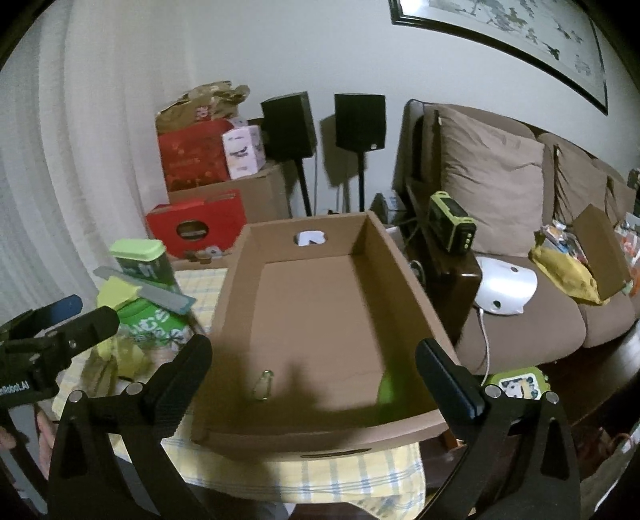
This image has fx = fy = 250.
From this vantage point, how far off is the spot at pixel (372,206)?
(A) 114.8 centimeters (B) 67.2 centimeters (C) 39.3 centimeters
(A) 114.8 centimeters
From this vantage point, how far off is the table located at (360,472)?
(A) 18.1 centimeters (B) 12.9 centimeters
(A) 18.1 centimeters
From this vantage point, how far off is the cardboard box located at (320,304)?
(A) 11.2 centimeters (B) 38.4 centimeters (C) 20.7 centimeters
(B) 38.4 centimeters
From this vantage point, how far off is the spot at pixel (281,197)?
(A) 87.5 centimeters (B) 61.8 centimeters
(A) 87.5 centimeters
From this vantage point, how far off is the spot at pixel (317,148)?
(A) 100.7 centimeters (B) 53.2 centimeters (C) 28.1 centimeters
(A) 100.7 centimeters
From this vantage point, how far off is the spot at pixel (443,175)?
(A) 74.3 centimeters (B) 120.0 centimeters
(A) 74.3 centimeters
